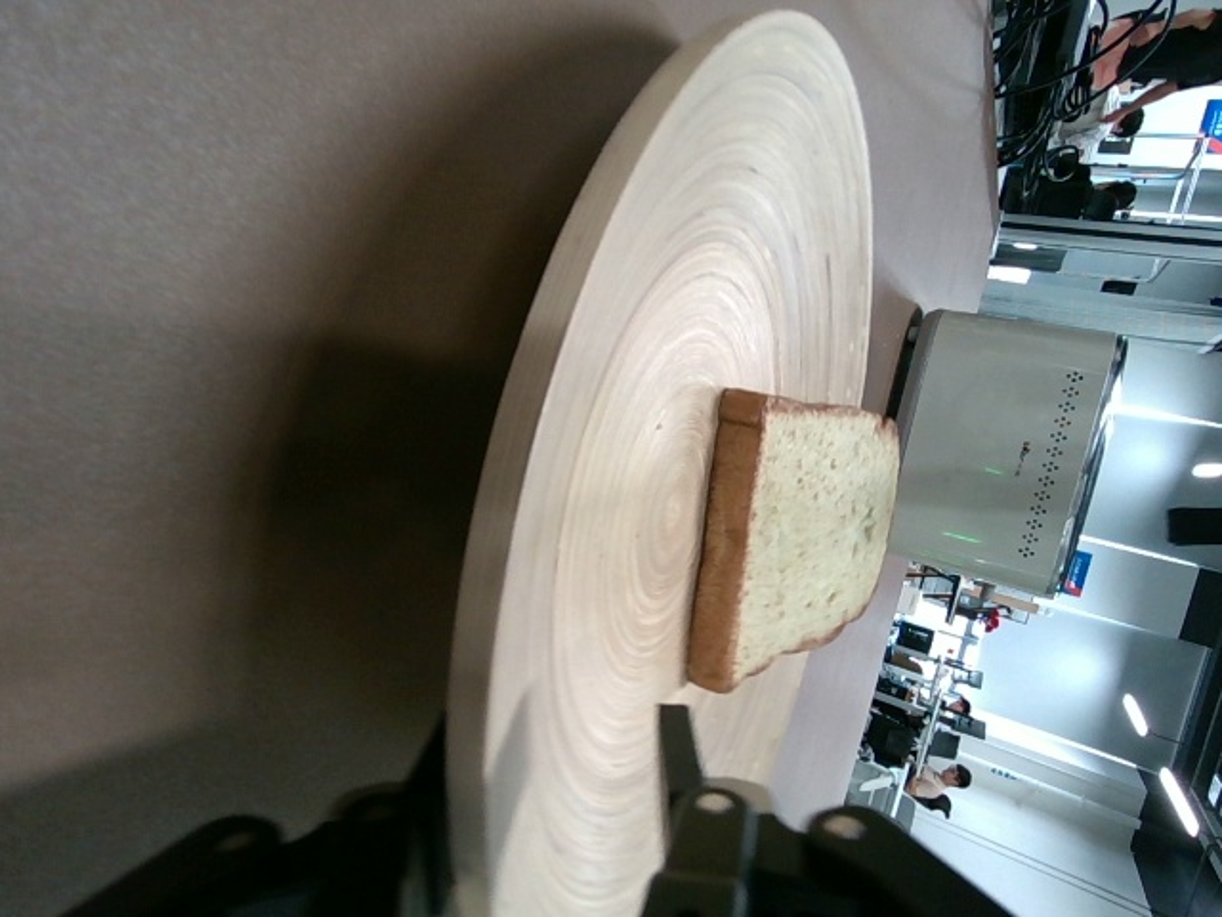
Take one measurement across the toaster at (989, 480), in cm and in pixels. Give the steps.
Physical size ≈ 23.3 cm
Endpoints: (969, 575), (1023, 321)
Apparent size = √((1023 − 969)² + (575 − 321)²) = 260 px
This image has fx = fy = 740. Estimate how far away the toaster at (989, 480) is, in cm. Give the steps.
Distance = focal length × physical size / apparent size = 740 × 23.3 / 260 = 66.3 cm
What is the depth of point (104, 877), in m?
0.12
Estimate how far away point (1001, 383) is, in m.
0.65
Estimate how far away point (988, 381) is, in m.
0.66
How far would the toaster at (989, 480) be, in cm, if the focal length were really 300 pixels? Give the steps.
Distance = focal length × physical size / apparent size = 300 × 23.3 / 260 = 26.9 cm
